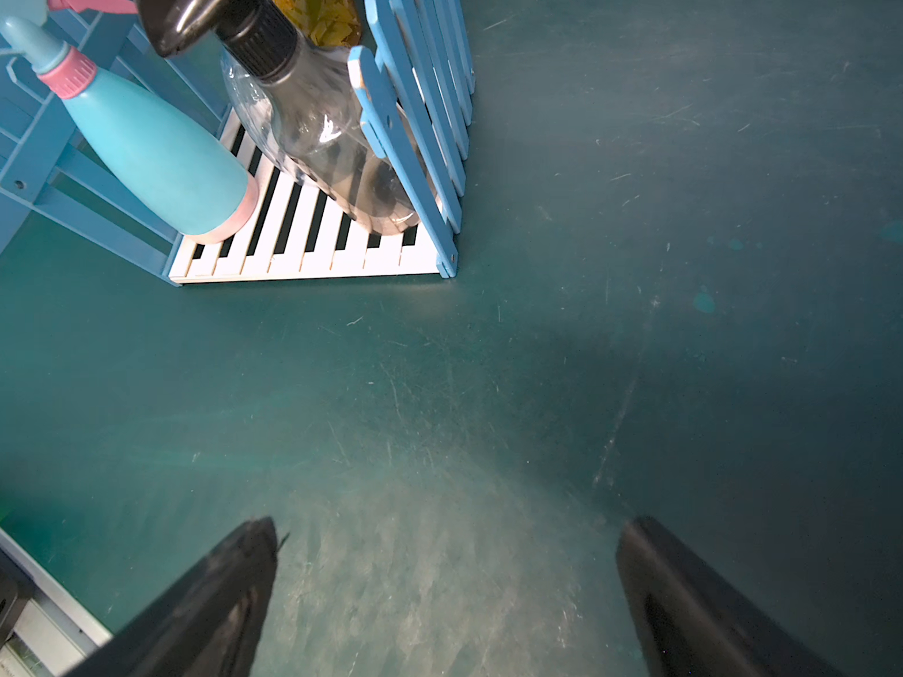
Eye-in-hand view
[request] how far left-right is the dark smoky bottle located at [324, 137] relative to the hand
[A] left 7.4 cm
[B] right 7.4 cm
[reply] A
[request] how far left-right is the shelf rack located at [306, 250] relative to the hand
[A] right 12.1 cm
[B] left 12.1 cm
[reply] B
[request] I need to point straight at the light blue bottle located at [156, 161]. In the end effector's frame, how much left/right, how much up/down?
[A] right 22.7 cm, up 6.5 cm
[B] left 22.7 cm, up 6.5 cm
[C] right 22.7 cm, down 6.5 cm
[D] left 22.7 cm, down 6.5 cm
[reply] B
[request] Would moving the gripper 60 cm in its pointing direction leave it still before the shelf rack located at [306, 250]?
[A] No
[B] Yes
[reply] A
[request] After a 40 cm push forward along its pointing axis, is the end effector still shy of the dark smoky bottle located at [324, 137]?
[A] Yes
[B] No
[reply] B
